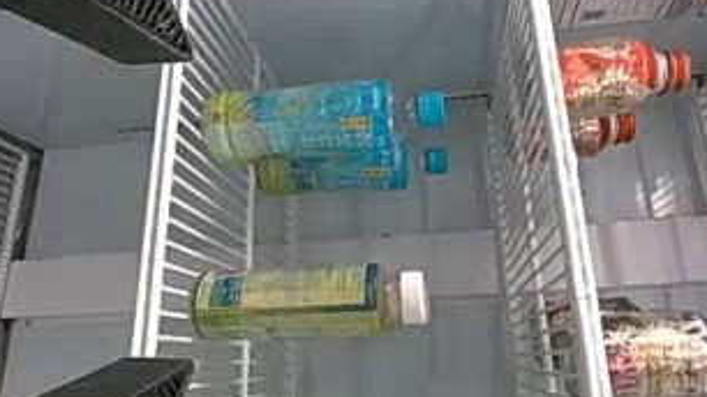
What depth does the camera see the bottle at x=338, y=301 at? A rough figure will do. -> 0.38 m
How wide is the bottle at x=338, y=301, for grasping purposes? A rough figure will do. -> 0.05 m
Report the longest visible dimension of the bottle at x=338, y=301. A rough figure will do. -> 0.19 m
